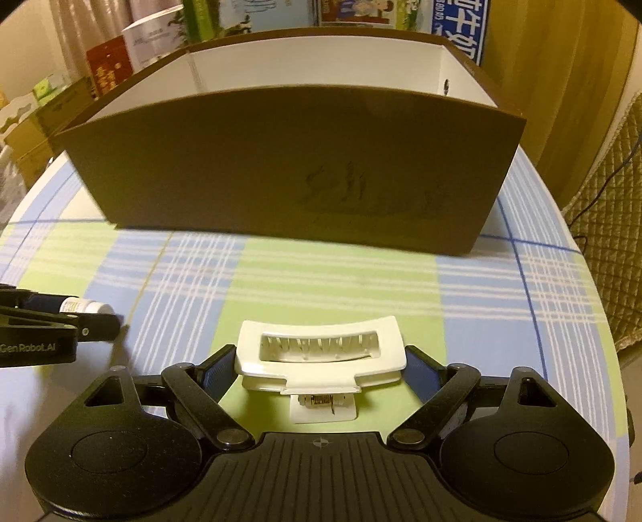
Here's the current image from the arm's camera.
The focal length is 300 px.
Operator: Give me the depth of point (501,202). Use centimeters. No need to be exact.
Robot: I'd say 25 centimeters.
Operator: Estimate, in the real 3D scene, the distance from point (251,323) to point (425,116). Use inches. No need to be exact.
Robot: Close to 5 inches.
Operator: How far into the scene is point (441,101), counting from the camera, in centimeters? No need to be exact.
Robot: I'd estimate 12 centimeters.
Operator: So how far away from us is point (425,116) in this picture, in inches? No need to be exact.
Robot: 5 inches, roughly.
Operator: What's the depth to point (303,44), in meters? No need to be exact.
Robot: Looks like 0.29 meters.
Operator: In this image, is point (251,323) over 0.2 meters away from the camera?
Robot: no
